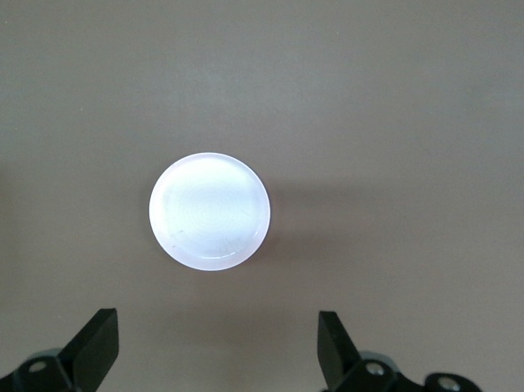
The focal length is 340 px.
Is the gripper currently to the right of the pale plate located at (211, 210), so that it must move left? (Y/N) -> Y.
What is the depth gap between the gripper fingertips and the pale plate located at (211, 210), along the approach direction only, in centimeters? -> 37.4cm or so.
